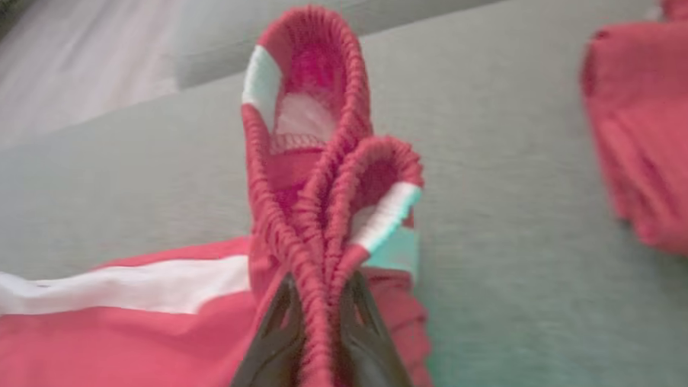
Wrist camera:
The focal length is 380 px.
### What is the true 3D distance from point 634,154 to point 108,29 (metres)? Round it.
around 1.96m

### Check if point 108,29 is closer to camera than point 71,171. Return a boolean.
false

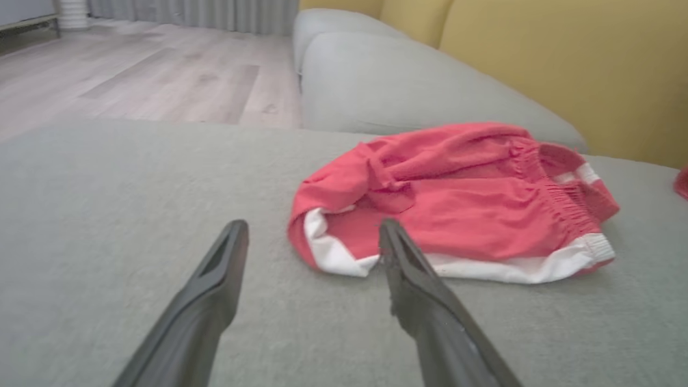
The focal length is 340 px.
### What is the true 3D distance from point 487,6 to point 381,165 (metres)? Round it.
around 1.26m

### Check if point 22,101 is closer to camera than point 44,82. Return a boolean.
true

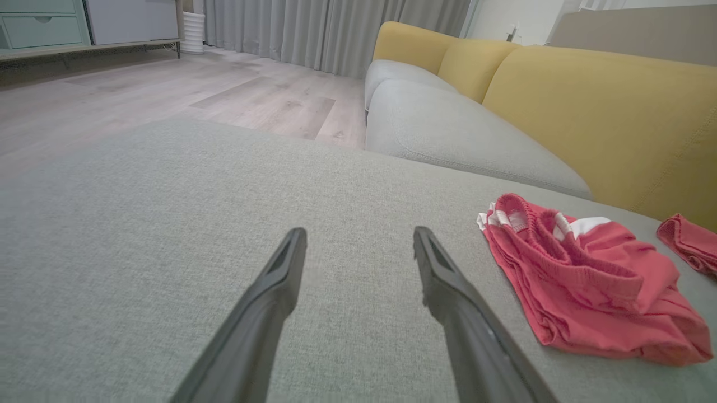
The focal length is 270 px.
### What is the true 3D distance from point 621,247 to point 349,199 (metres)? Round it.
around 0.26m

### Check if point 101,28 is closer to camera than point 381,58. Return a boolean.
true

